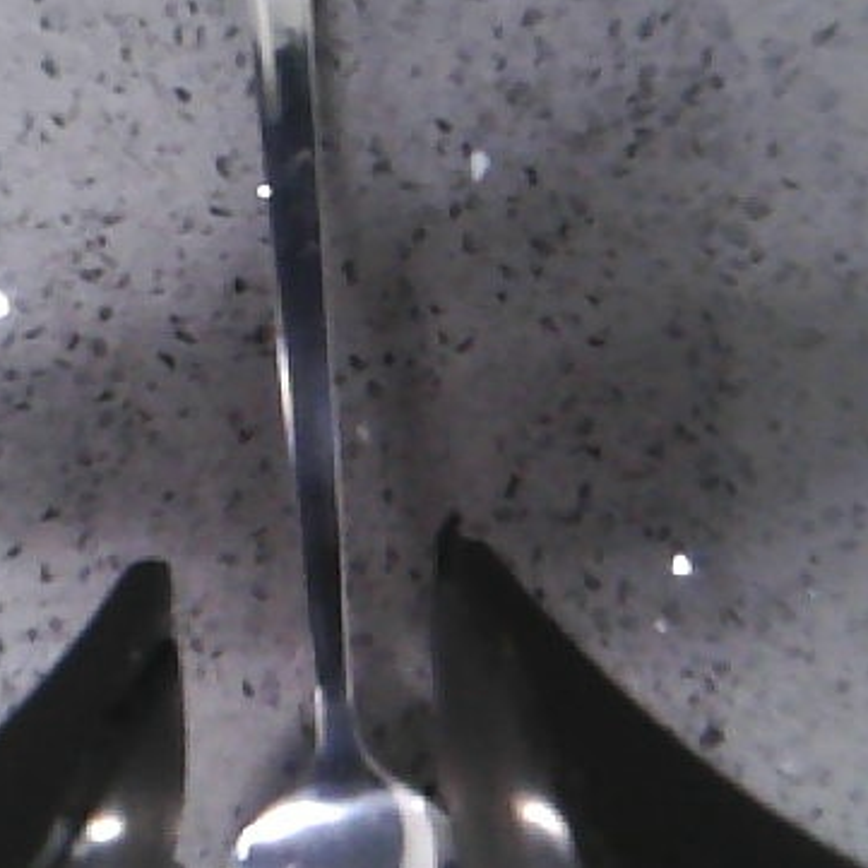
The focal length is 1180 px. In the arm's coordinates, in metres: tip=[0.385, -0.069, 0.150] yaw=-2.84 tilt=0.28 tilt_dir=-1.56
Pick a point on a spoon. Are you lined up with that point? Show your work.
Spoon: at (301, 371)
Going straight down, the gripper lands at: (292, 536)
Offset right in the image: about 0.001 m
Offset up in the image: about 0.022 m
Image right, in the arm's axes = (cos(yaw), sin(yaw)) = (cos(-2.84), sin(-2.84)) = (-0.955, -0.297)
Image up, in the arm's axes = (-sin(yaw), cos(yaw)) = (0.297, -0.955)
Move = offset right * image right + offset up * image up = 0.001 * (-0.955, -0.297) + 0.022 * (0.297, -0.955) = (0.006, -0.021) m
Target = tip + move = (0.385, -0.069) + (0.006, -0.021) = (0.391, -0.090) m
Distance to move = sqrt(0.006^2 + (-0.021)^2) = 0.022 m
Lined up (within 0.02 m)? 0.022 >= 0.02, so no
